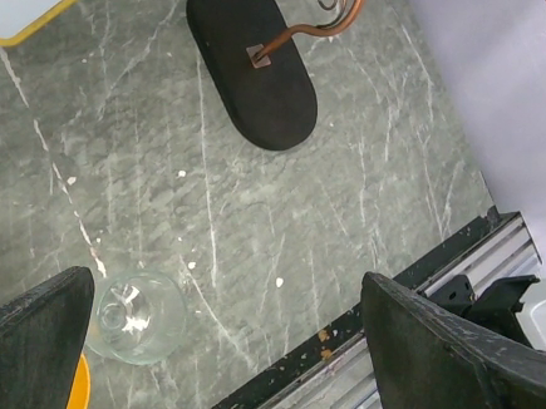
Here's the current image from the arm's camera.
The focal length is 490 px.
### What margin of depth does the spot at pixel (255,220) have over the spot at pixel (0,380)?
around 45.1 centimeters

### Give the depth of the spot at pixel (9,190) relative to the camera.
around 40.5 centimeters

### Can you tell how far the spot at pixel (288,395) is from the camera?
around 52.3 centimeters

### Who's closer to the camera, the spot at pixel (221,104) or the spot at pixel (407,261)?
the spot at pixel (221,104)

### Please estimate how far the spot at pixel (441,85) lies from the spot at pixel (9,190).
around 63.5 centimeters

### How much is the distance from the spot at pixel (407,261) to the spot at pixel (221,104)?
around 32.1 centimeters

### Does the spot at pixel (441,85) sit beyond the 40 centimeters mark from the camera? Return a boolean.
true

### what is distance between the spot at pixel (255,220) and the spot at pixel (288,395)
around 19.2 centimeters

